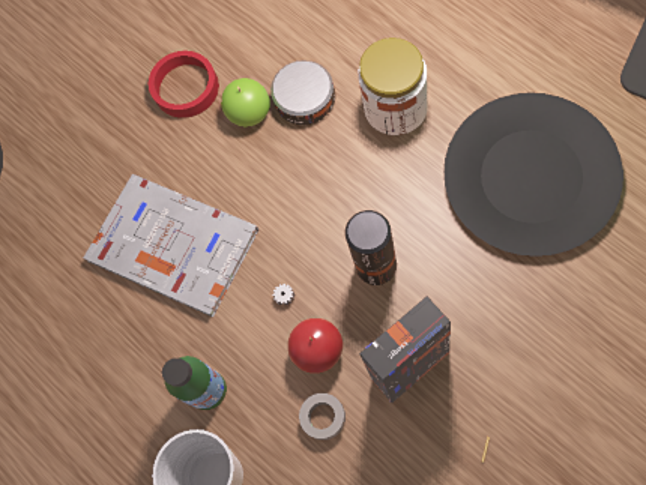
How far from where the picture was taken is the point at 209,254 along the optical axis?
1.081 m

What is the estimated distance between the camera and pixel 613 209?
102.3cm

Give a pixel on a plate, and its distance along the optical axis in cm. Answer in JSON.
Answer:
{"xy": [534, 174], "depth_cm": 106.7}

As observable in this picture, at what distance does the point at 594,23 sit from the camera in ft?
3.721

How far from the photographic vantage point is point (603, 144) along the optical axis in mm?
1057

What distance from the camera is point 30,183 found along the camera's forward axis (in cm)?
116.8

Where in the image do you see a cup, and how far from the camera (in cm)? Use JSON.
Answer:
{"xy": [196, 472], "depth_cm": 100.2}

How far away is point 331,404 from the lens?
99.1 cm

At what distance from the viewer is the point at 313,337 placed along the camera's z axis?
0.977 meters

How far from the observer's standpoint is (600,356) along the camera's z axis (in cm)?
98.2
